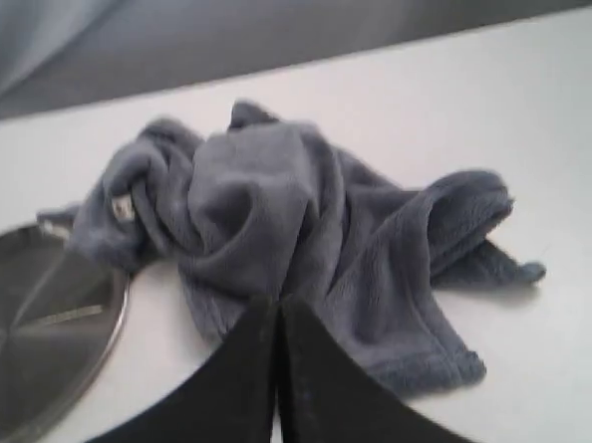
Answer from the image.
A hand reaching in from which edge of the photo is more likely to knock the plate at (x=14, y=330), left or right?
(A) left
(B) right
(A)
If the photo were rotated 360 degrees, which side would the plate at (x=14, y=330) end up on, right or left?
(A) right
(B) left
(B)
